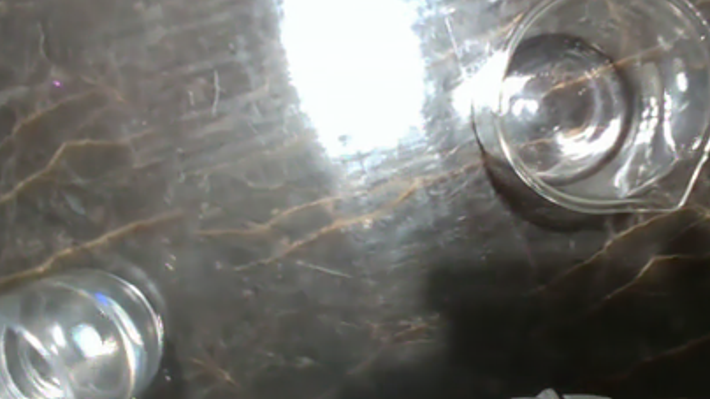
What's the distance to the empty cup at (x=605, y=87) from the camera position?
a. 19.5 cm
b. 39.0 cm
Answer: b.
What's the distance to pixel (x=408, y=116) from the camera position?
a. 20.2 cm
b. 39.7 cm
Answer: b.
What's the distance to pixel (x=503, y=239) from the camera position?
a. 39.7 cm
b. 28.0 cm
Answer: a.
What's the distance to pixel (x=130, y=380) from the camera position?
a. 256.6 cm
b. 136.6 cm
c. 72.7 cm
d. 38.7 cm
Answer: d.
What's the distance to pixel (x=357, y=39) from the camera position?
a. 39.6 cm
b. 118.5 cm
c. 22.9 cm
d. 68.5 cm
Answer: a.
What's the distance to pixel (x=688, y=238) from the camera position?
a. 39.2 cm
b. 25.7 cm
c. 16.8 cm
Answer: a.
